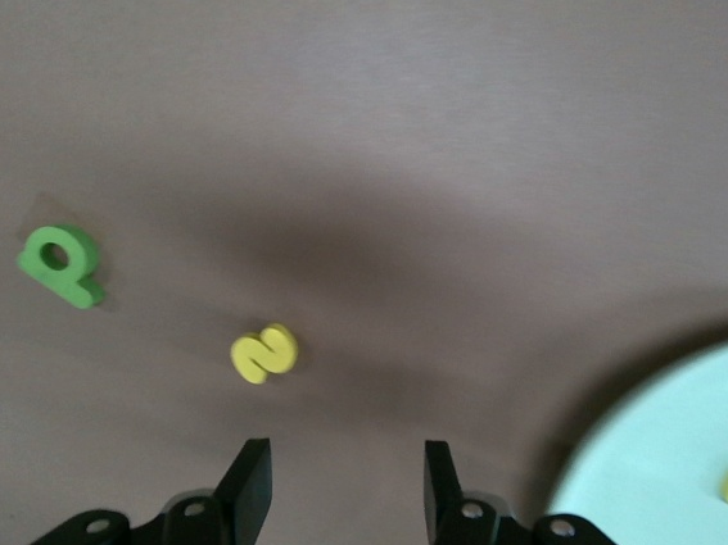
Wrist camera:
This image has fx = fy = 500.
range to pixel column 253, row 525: 13.8 centimeters
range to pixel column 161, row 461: 22.4 centimeters
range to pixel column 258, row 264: 20.2 centimeters
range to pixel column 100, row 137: 19.3 centimeters
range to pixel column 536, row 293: 19.9 centimeters
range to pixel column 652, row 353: 20.2 centimeters
